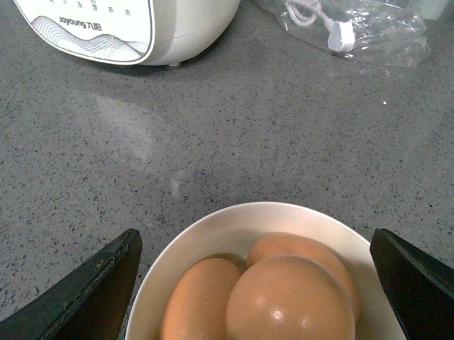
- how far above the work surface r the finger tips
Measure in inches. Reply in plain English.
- The tool tip's height over the work surface is 2.9 in.
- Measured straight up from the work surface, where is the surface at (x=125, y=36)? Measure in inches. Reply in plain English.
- Relative to the work surface, the height of the surface at (x=125, y=36) is 2.1 in.
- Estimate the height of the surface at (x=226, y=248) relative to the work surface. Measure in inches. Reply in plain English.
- Measured up from the work surface, the surface at (x=226, y=248) is at 1.4 in.
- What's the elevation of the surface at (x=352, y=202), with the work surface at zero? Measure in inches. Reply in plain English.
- Relative to the work surface, the height of the surface at (x=352, y=202) is 0.0 in.
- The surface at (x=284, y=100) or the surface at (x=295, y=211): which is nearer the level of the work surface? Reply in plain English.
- The one that's lower is the surface at (x=284, y=100).
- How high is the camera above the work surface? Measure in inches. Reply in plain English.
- The lens's height over the work surface is 6.5 in.
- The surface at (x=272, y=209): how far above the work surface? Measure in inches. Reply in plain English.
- Relative to the work surface, the height of the surface at (x=272, y=209) is 1.9 in.
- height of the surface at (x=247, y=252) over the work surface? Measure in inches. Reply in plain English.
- Relative to the work surface, the height of the surface at (x=247, y=252) is 1.2 in.
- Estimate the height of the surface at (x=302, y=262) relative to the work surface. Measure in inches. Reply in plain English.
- Relative to the work surface, the height of the surface at (x=302, y=262) is 2.0 in.
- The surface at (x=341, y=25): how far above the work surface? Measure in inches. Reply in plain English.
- The surface at (x=341, y=25) is 1.2 in above the work surface.
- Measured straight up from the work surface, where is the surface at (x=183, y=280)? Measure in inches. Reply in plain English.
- Relative to the work surface, the height of the surface at (x=183, y=280) is 1.6 in.
